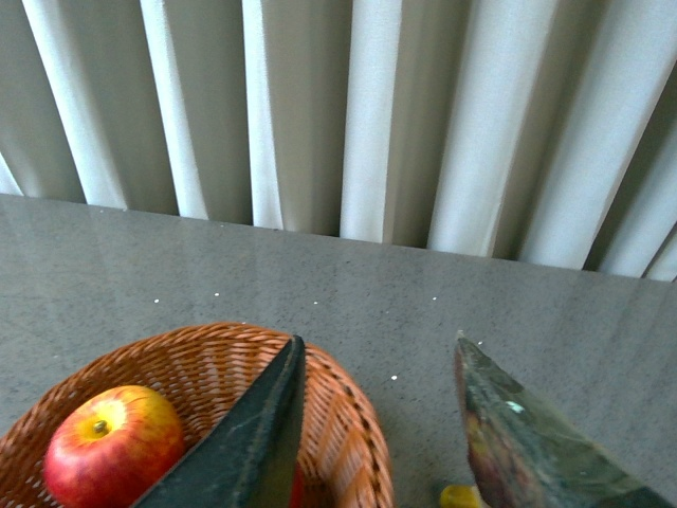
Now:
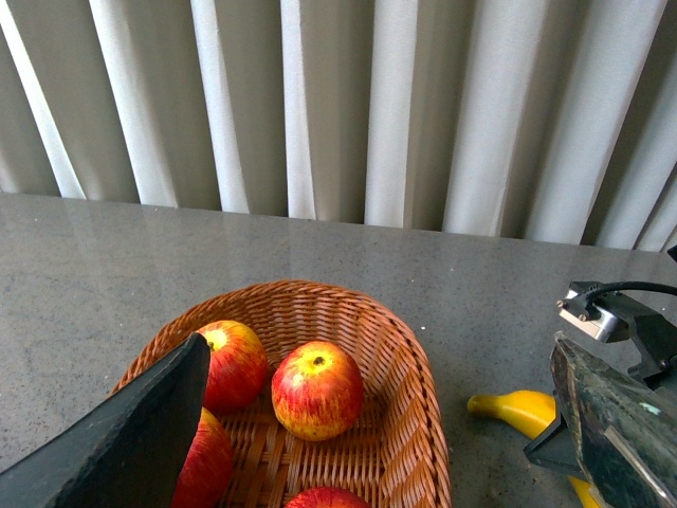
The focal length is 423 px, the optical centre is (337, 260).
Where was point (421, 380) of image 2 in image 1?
[376, 488]
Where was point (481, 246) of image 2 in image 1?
[470, 268]
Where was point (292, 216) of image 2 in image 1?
[257, 224]
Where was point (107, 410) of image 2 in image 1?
on the gripper
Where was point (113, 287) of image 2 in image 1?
[28, 310]
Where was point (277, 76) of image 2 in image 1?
[238, 62]
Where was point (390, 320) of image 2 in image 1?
[347, 387]
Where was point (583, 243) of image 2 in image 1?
[586, 269]
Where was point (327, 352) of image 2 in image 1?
hidden
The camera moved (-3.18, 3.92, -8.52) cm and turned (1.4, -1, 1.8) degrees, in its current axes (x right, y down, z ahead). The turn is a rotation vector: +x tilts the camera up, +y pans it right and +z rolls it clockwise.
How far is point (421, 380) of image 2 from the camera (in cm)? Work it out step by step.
In image 1: (376, 488)
Lens distortion: small
With the camera's turn undone = (376, 488) rotated by (-1.4, 1, -1.8) degrees = (391, 500)
Parallax in y = 500 - 380 = 120 px
Pixels from centre = 500 - 260 = 240 px
Depth = (focal length · move down - pixels from centre · move ahead) / parallax = (423 · 3.92 - 240 · (-8.52)) / 120 = (1658.16 - (-2044.8)) / 120 = 3702.96 / 120 = 30.9 cm
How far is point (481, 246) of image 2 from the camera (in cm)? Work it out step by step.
In image 1: (470, 268)
Lens distortion: small
With the camera's turn undone = (470, 268) rotated by (-1.4, 1, -1.8) degrees = (479, 274)
Parallax in y = 274 - 246 = 28 px
Pixels from centre = 274 - 260 = 14 px
Depth = (focal length · move down - pixels from centre · move ahead) / parallax = (423 · 3.92 - 14 · (-8.52)) / 28 = (1658.16 - (-119.28)) / 28 = 1777.44 / 28 = 63.5 cm
